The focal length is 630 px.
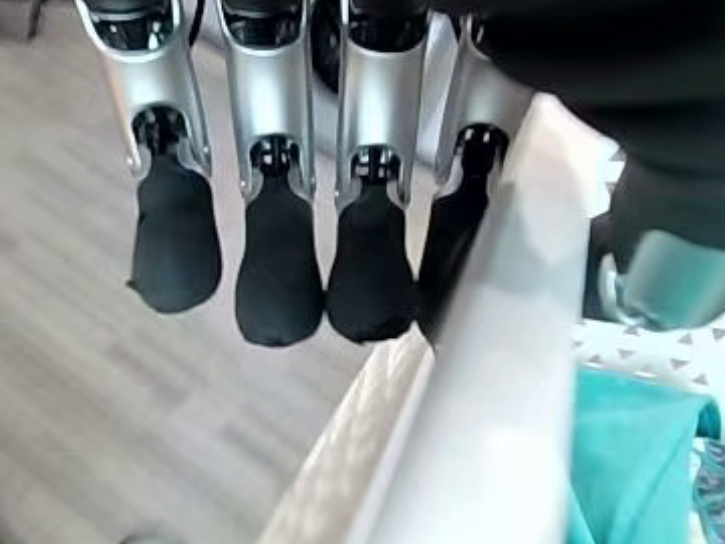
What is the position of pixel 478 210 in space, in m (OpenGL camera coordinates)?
(0.020, 0.011, -0.112)

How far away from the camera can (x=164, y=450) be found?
2.874 feet

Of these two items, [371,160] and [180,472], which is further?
[180,472]

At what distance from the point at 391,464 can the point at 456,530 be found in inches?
0.43

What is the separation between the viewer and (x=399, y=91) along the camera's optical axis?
0.11 meters

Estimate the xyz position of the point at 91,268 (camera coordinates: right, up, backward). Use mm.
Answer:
(-482, 4, -1099)

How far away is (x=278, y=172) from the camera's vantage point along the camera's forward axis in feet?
0.40

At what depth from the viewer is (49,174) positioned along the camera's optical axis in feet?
4.14

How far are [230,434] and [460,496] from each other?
0.93 meters

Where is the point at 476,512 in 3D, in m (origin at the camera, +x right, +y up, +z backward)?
(0.012, -0.026, -0.068)

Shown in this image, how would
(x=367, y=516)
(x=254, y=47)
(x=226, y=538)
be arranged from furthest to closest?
1. (x=226, y=538)
2. (x=254, y=47)
3. (x=367, y=516)

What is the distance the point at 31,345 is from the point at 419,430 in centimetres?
98.4

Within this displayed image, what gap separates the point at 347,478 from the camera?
0.13 metres

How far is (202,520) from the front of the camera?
0.82 meters

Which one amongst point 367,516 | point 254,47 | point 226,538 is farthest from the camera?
point 226,538

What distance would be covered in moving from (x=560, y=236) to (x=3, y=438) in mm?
874

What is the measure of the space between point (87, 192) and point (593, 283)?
4.338ft

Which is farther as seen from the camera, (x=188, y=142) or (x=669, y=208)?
(x=188, y=142)

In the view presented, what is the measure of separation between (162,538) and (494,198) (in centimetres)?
79.9

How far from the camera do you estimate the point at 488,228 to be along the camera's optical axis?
0.328 feet

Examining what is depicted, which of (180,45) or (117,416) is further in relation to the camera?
(117,416)

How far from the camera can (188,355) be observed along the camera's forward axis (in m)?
1.04

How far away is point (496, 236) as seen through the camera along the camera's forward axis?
98mm
